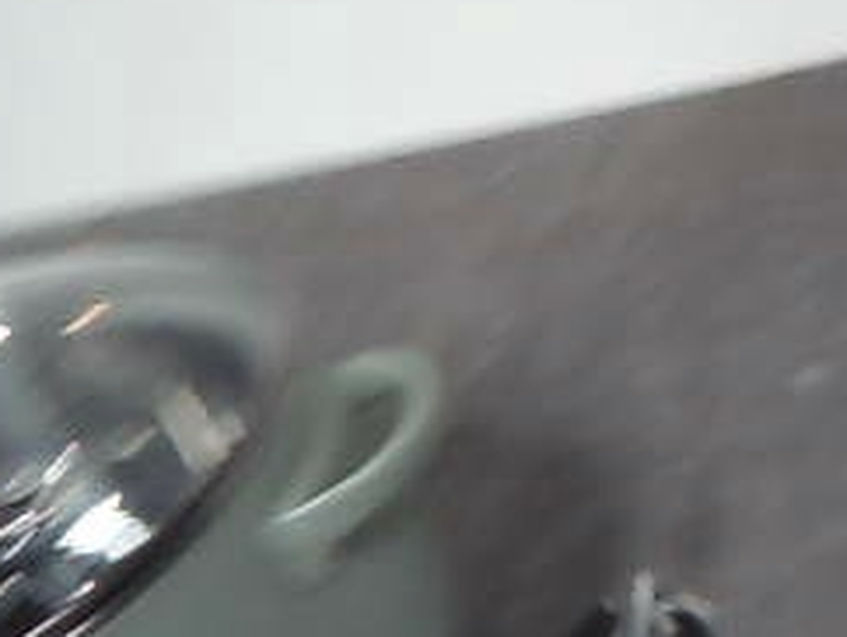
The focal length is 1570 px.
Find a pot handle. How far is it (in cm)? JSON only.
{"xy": [327, 505], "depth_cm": 39.6}
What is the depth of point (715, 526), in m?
0.531
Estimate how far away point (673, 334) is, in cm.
63.7
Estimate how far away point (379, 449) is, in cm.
41.6
